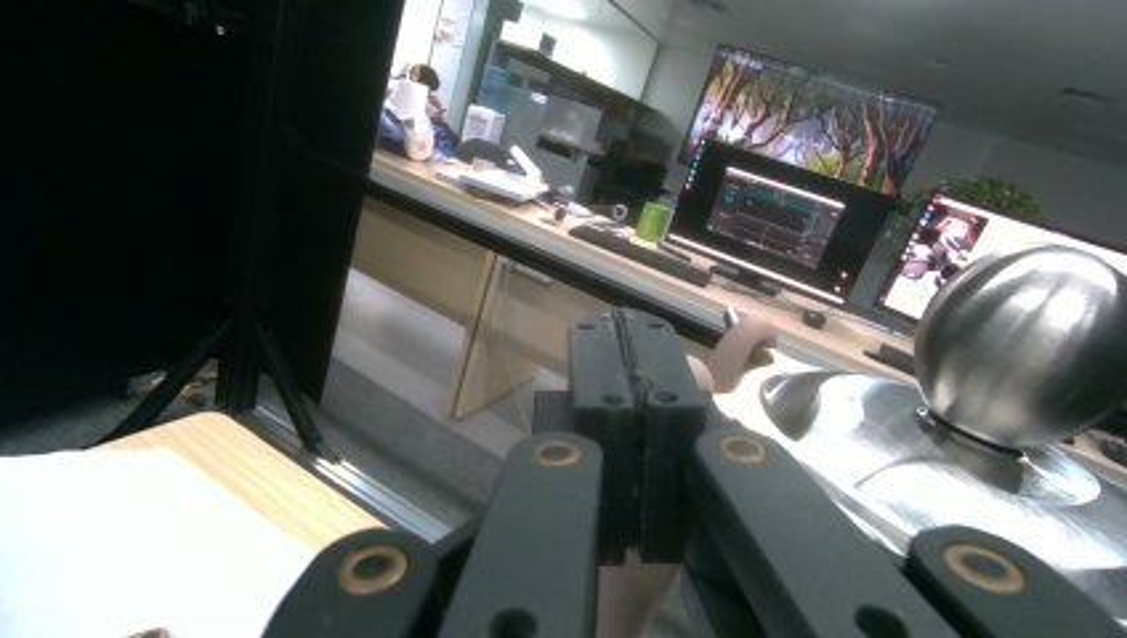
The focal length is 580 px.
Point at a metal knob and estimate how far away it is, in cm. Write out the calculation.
Location: (1024, 346)
Endpoints: (1020, 248), (1020, 447)
Size in the image = 447 − 248 = 199 px
Physical size ≈ 3.4 cm
Depth = focal length × physical size / size in the image = 580 × 3.4 / 199 = 9.9 cm
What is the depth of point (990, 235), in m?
1.525
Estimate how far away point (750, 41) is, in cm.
435.1
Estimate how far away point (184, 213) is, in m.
1.319
